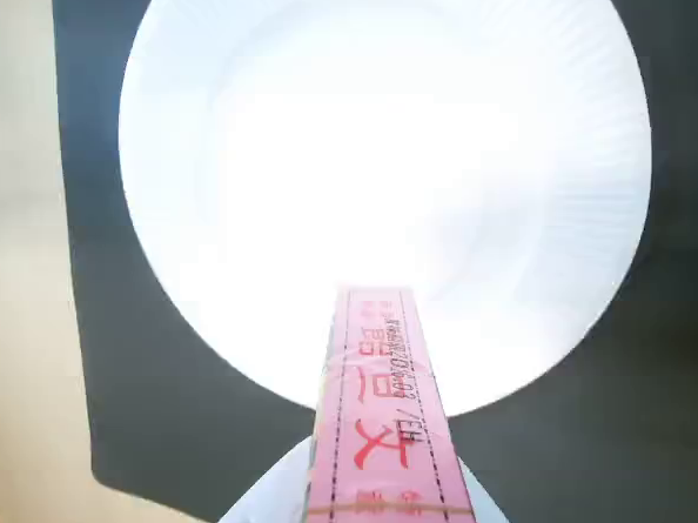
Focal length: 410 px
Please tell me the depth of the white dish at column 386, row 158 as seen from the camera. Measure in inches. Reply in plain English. Measured from the camera, the white dish at column 386, row 158 is 7.1 inches away.
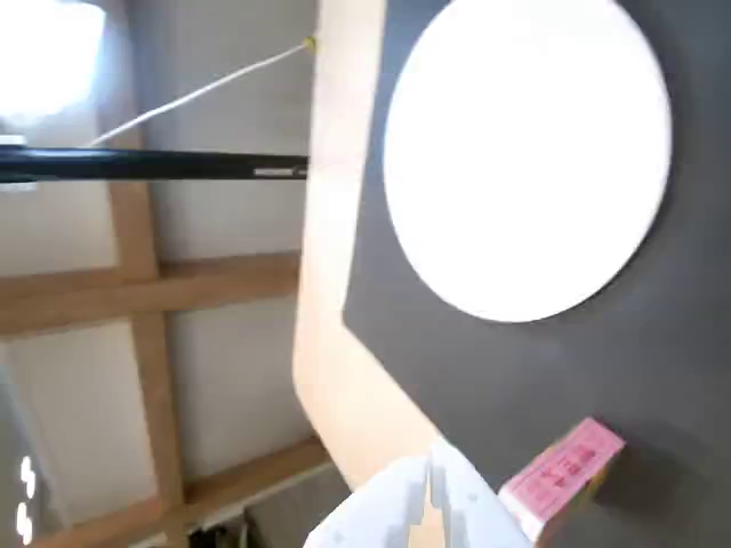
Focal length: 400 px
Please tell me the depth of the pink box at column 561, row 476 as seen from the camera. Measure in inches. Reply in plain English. Measured from the camera, the pink box at column 561, row 476 is 7.2 inches away.
